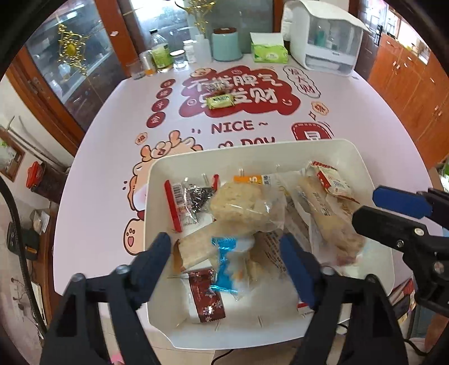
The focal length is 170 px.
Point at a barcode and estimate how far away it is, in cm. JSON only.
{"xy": [178, 190], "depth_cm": 26.9}
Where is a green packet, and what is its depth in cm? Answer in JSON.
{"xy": [276, 53], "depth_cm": 45.3}
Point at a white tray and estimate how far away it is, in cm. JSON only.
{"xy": [273, 302], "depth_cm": 20.4}
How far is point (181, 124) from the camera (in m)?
0.375
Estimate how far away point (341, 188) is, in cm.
20.4
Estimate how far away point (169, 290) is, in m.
0.199
